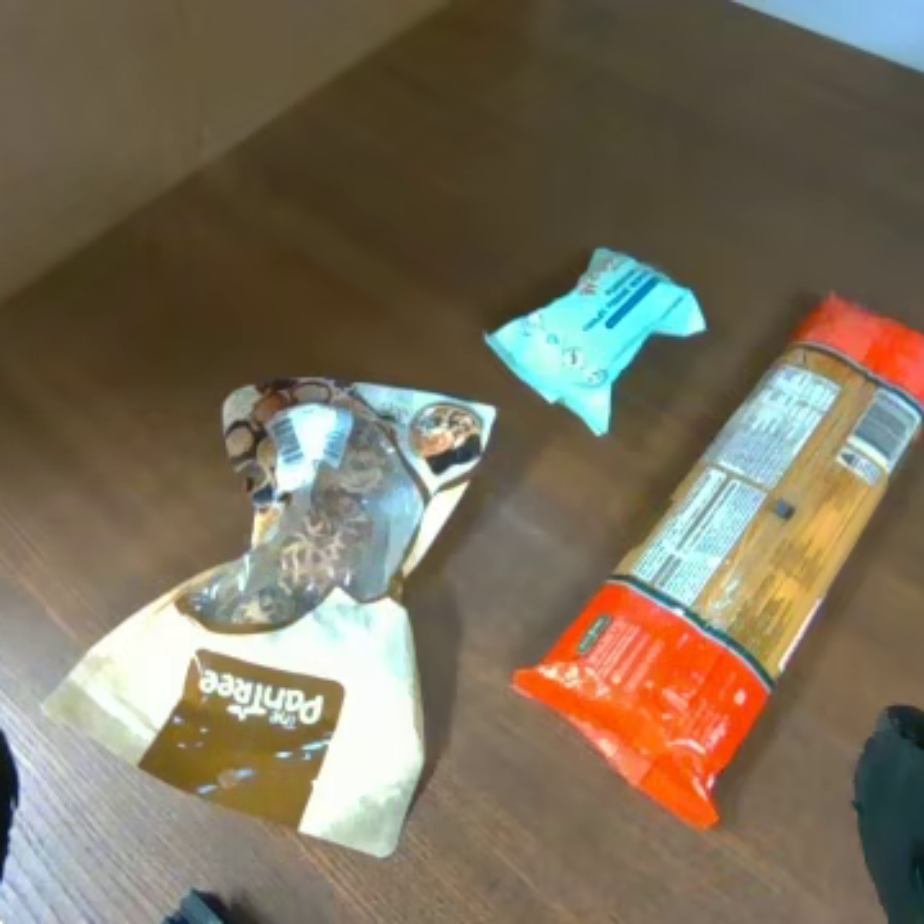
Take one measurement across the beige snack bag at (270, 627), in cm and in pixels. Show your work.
True span ≈ 20.0 cm
Edge pixels: (211, 800), (354, 386)
Span in the image = √((354 − 211)² + (800 − 386)²) = 438 px
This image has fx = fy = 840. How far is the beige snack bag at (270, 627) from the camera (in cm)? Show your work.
Depth = focal length × true span / span in the image = 840 × 20.0 / 438 = 38.4 cm
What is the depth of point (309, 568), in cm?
38.1
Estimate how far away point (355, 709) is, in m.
0.356
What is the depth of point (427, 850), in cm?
34.7
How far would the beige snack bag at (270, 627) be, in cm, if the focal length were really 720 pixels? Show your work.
Depth = focal length × true span / span in the image = 720 × 20.0 / 438 = 32.9 cm
